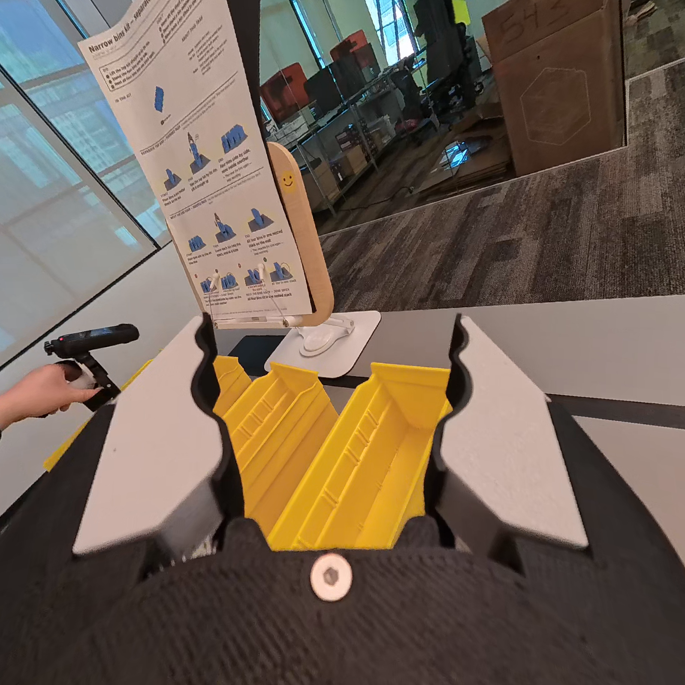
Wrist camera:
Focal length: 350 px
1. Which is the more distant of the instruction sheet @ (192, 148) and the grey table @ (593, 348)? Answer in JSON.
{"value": "instruction sheet"}
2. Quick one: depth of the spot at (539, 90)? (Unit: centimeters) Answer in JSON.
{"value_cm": 201.6}
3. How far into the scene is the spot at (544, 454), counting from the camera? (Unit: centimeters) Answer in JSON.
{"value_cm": 7.4}
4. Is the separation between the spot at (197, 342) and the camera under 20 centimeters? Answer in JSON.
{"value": true}
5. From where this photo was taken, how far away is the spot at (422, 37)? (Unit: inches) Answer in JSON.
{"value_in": 177.4}
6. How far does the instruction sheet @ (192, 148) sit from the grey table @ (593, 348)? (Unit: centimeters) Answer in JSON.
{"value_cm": 57.2}
